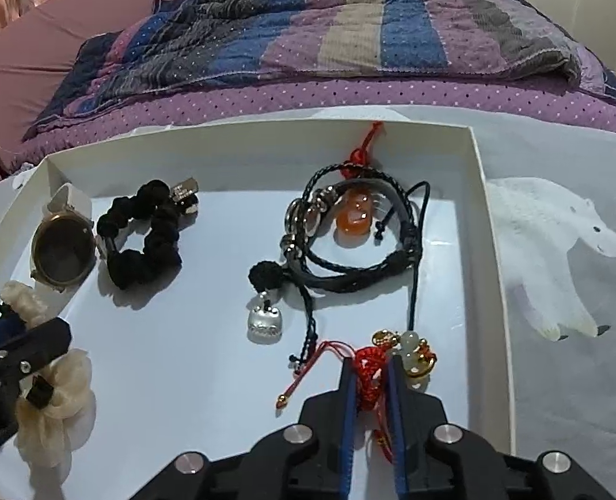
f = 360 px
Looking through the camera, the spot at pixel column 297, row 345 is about 145 mm away.
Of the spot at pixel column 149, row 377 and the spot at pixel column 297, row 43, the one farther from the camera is the spot at pixel column 297, row 43.
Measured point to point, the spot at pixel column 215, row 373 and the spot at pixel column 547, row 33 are 1312 mm apart.
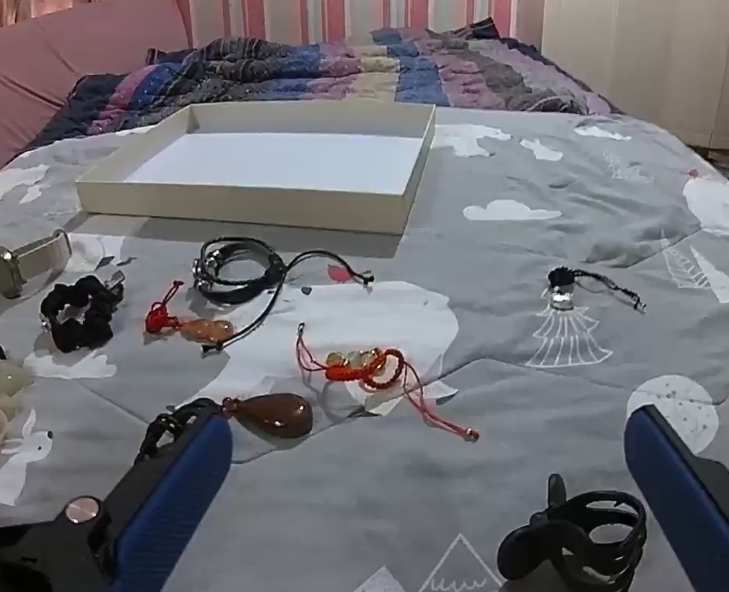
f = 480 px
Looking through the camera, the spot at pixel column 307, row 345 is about 267 mm away.
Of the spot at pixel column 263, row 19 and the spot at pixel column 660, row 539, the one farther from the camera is the spot at pixel column 263, row 19.
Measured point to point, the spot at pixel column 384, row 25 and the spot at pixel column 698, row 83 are 1985 mm apart.
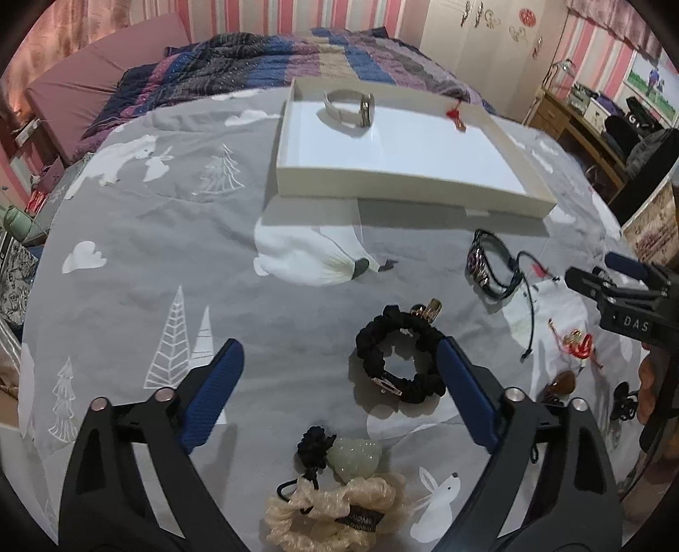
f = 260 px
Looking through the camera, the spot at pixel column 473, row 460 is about 129 mm away.
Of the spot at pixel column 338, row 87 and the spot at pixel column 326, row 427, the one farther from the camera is the spot at pixel column 338, row 87.
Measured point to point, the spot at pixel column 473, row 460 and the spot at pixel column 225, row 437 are 165 mm apart.
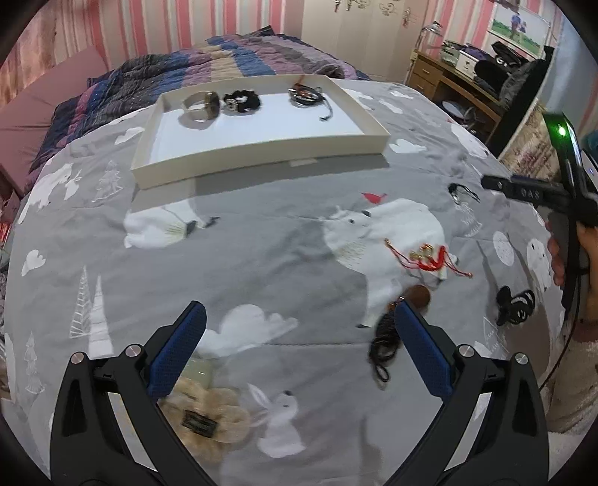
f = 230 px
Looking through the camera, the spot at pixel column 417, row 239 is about 226 mm away.
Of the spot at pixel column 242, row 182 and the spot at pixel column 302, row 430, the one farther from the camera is the spot at pixel column 242, row 182.
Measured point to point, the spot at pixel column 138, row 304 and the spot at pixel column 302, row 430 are 168 mm apart.
